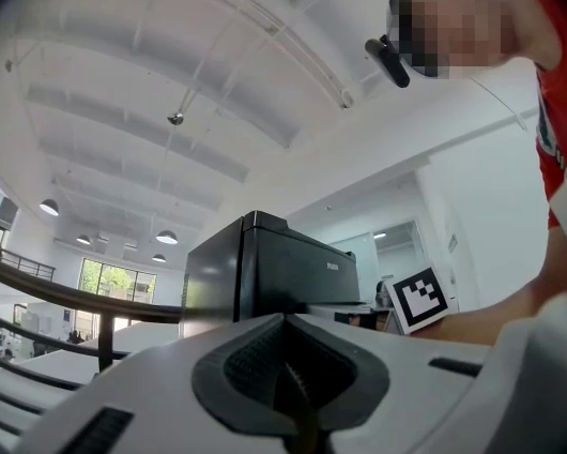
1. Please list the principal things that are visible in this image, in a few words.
Black boxy appliance, gripper, square marker, person, dark railing, ceiling lamps, window
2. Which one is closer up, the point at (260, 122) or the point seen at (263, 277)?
The point seen at (263, 277)
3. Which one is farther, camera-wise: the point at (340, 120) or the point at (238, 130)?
The point at (238, 130)
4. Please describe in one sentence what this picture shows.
A low, upward-looking view of a bright white interior shows a black boxy appliance behind a dark gripper, with a person in red at the right and a black-and-white square marker nearby.
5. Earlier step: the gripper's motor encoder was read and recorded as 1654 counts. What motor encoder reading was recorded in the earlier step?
1654 counts
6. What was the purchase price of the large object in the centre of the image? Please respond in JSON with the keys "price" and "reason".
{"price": null, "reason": "The price cannot be determined from the image."}
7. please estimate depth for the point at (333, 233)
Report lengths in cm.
400 centimeters
